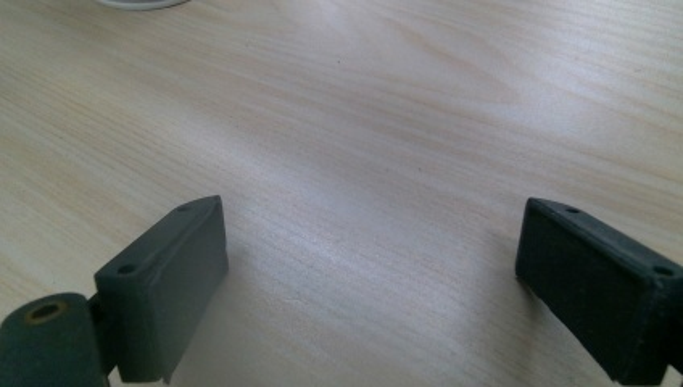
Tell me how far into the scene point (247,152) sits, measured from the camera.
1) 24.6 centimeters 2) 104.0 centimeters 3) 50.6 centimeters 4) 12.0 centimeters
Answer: 4)
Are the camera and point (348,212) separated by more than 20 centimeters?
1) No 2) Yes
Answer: 1)
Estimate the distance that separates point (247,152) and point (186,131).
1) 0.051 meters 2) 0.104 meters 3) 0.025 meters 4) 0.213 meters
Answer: 3)
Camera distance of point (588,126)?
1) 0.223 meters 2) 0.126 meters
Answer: 2)
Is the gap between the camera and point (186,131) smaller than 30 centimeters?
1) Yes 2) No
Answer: 1)
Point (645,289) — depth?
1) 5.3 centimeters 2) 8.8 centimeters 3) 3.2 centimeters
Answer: 1)
